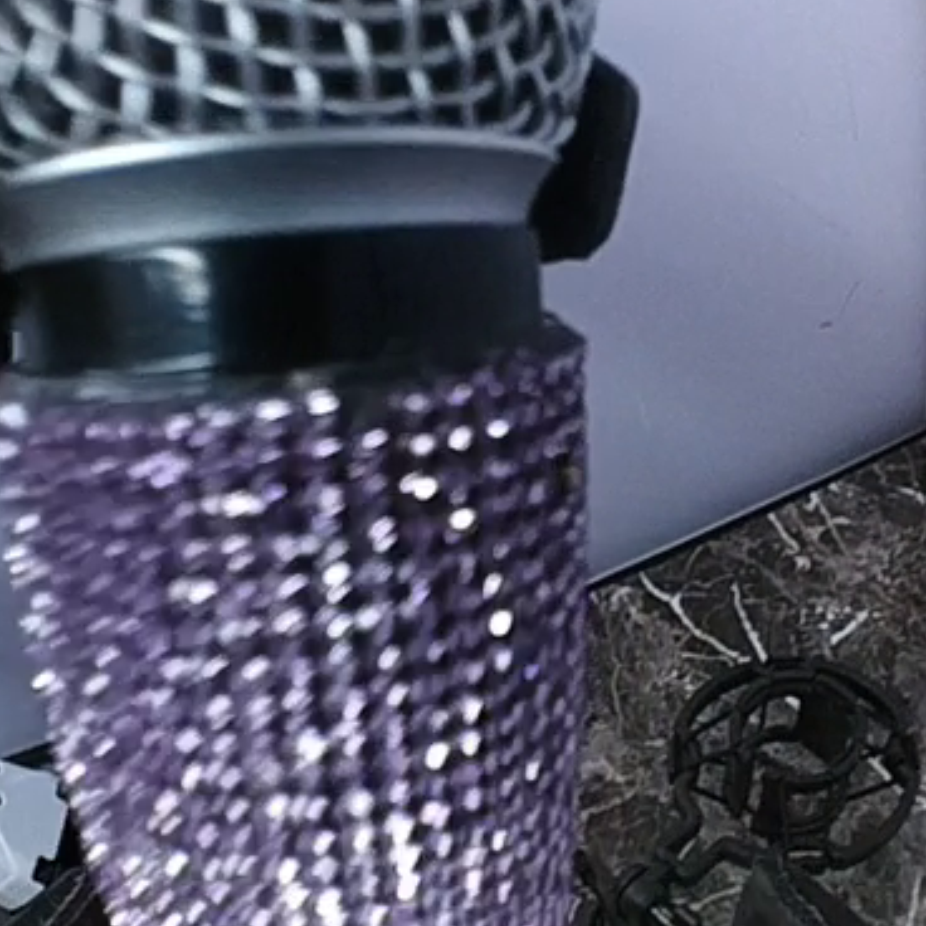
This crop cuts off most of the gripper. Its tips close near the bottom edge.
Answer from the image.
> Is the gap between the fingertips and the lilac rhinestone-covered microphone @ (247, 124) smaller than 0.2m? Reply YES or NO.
YES.
